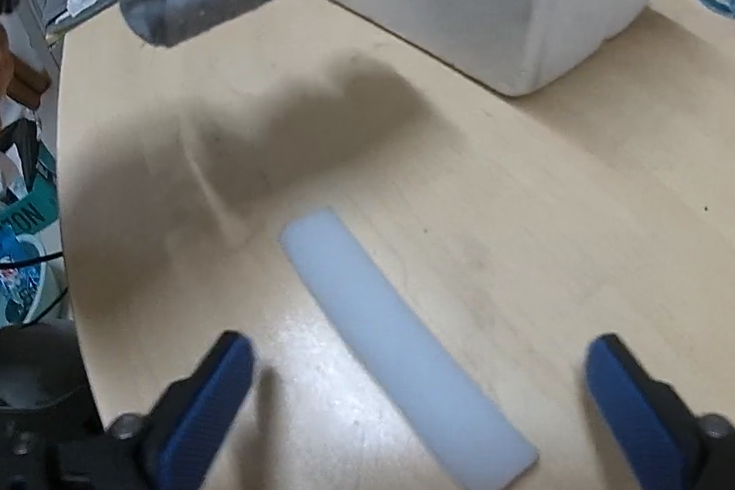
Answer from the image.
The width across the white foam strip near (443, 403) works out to 23mm.
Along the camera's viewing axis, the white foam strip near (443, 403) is 117mm out.
